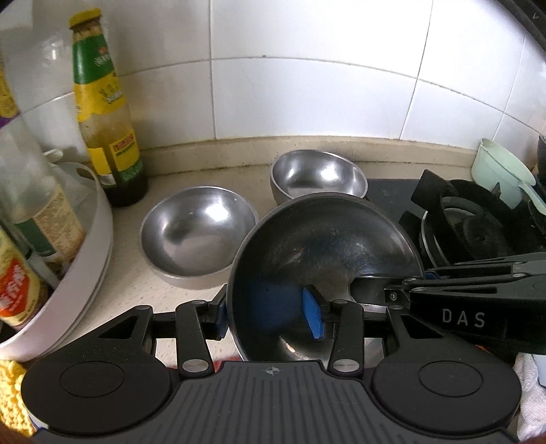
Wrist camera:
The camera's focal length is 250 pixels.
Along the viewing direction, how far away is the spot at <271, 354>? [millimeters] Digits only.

130

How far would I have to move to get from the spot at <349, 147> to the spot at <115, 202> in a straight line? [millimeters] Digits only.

366

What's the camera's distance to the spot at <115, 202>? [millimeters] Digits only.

300

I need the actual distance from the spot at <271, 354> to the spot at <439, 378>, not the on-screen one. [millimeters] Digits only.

97

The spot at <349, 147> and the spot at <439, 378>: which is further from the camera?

spot at <349, 147>

